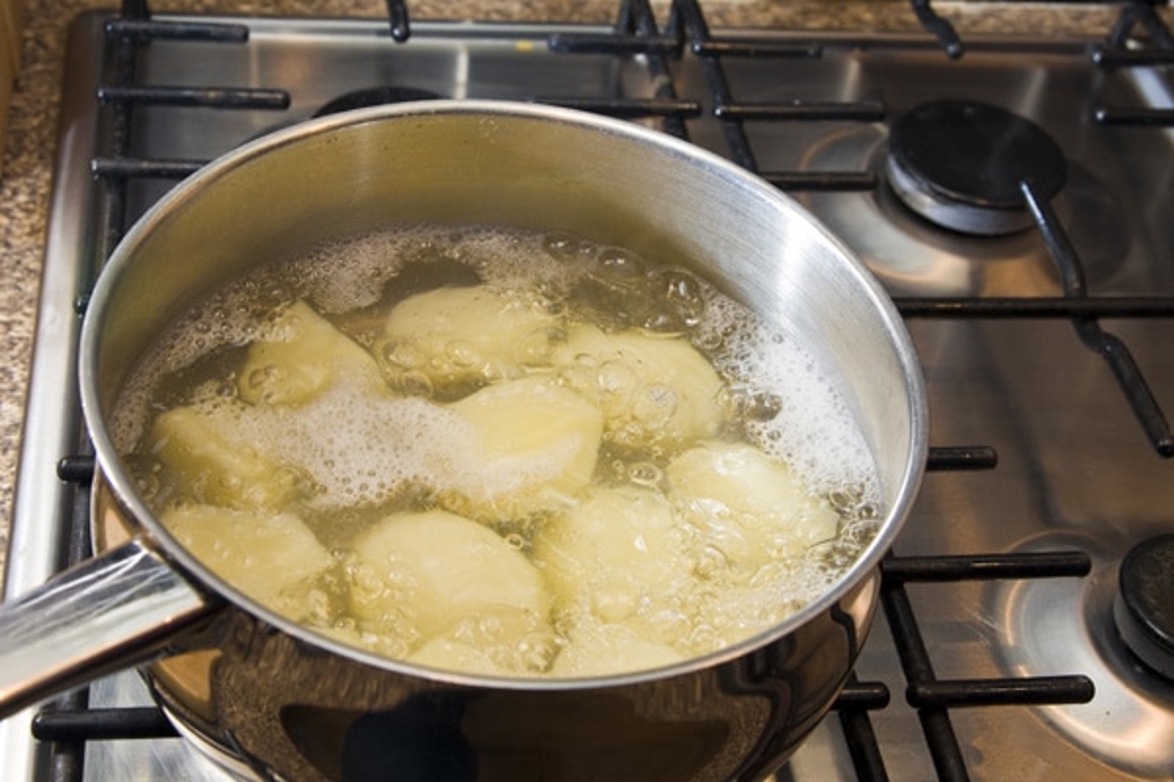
> Does a 3 cm opening suffice to grasp the burner cap at x=971, y=165 across its width? Reply YES or NO.
NO
> What is the true 3D distance from the burner cap at x=971, y=165 to the boiled potato at x=443, y=573?
31.7 cm
> Work out how far the boiled potato at x=443, y=573 is from the camera's viewpoint.
64.3 cm
> Estimate the camera's range to the burner cap at x=971, y=165.
85.9 cm
